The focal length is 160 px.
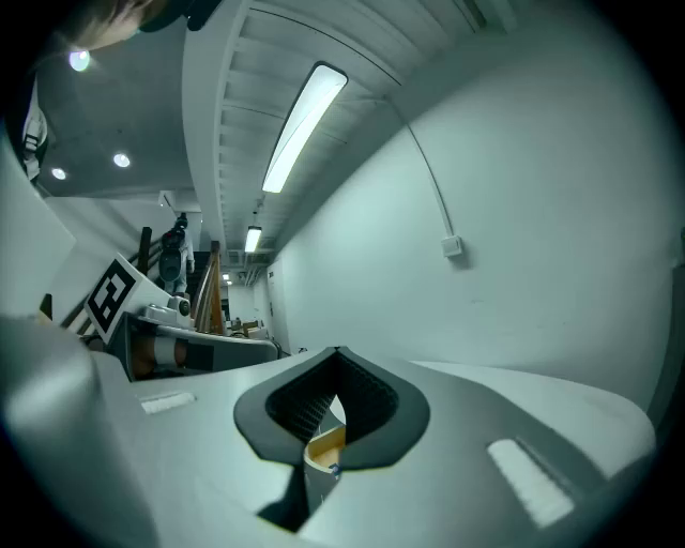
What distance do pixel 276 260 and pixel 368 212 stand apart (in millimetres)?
2730

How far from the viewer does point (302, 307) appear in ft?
7.535

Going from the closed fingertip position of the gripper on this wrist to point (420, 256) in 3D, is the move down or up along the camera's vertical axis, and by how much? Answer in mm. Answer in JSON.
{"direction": "up", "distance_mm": 135}

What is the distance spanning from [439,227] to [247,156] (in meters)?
1.795

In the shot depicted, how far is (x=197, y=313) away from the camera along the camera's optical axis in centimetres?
165.7

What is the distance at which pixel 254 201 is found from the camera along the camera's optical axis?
2.056m

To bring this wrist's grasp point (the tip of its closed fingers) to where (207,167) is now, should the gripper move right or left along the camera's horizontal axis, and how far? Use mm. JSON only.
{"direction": "left", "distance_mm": 1200}

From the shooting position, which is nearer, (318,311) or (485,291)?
(485,291)

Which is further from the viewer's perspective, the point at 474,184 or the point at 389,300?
the point at 389,300

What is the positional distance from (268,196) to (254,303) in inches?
159.35

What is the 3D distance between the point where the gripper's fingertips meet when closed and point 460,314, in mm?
840

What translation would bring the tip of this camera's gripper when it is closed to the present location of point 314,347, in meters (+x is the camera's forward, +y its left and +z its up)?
(1.950, 0.341, -0.977)

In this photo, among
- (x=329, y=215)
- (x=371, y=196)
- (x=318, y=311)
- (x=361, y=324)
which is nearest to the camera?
(x=371, y=196)

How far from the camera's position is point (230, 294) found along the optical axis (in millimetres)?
4617

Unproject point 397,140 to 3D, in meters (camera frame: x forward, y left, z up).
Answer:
(0.889, -0.388, 0.877)

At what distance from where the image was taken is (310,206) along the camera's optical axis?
1.994 metres

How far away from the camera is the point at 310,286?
80.17 inches

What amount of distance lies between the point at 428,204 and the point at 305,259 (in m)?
1.668

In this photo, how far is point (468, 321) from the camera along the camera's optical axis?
643mm

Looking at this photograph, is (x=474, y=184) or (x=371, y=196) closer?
(x=474, y=184)

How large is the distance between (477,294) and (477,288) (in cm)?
3.0

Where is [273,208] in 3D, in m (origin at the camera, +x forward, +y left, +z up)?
(2.317, 1.025, 0.968)

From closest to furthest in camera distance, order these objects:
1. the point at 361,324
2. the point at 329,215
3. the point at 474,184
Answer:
the point at 474,184, the point at 361,324, the point at 329,215

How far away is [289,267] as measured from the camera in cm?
269.0

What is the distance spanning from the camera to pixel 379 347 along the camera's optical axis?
3.675ft

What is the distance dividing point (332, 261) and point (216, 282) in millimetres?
2278

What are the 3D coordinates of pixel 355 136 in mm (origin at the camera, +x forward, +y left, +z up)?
(1224, -144, 1219)
